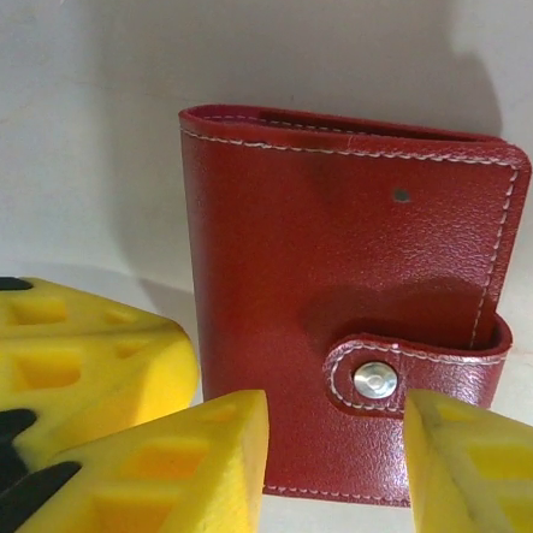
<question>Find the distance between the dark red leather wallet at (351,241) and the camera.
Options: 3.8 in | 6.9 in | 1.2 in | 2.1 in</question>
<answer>3.8 in</answer>
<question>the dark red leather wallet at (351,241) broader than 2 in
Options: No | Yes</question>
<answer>Yes</answer>
